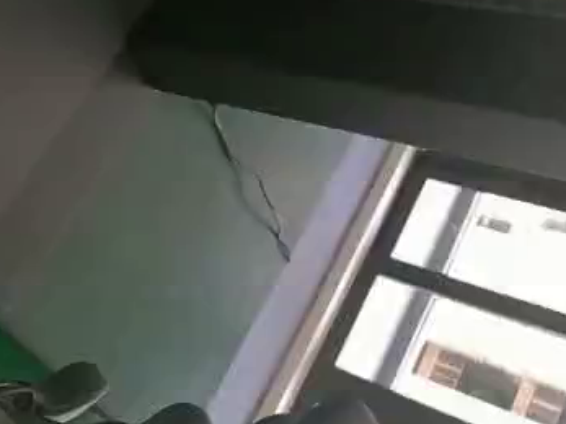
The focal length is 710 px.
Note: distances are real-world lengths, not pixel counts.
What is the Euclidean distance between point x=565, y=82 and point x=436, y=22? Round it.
6 cm
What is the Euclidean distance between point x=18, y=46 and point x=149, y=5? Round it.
9 cm
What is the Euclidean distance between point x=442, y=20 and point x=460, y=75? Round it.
3 cm
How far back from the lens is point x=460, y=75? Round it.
30 cm
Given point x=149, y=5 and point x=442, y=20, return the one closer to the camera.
point x=442, y=20
